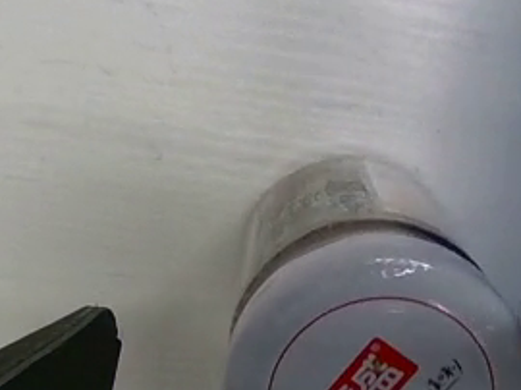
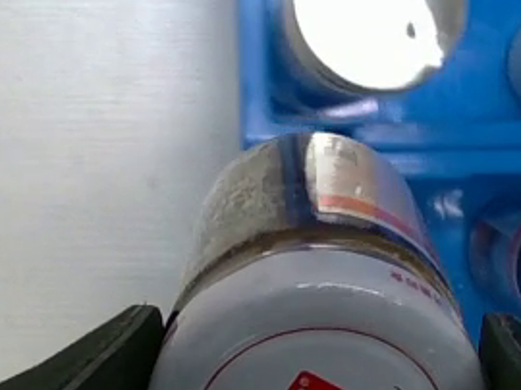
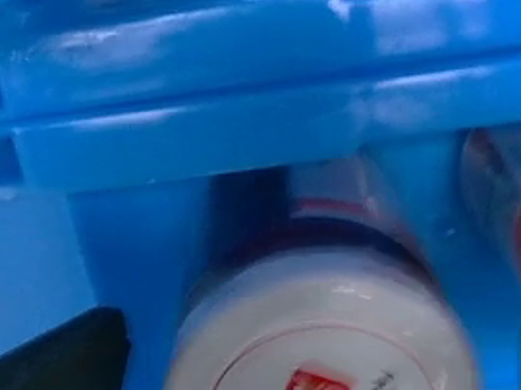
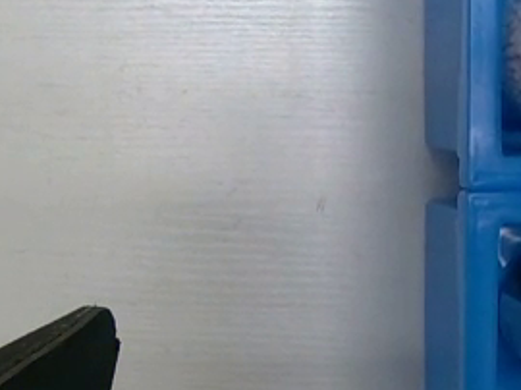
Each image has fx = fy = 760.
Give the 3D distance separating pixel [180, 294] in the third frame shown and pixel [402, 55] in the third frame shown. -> approx 14.7 cm
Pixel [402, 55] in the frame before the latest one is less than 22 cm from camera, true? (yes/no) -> yes
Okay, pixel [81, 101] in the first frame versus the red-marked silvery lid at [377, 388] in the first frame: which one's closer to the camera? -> The red-marked silvery lid at [377, 388] in the first frame is in front.
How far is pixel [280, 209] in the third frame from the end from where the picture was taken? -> 14.5 cm, roughly.
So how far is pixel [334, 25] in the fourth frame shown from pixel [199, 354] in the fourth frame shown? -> Close to 16.5 cm.
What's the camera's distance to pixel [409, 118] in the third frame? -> Pixel [409, 118] in the third frame sits about 10.6 cm away.
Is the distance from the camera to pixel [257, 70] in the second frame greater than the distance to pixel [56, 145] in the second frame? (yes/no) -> no
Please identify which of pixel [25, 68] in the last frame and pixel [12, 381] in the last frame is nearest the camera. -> pixel [12, 381] in the last frame
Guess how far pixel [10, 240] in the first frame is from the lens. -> 23.8 cm or so.
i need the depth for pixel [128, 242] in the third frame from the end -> It's 39.4 cm away.
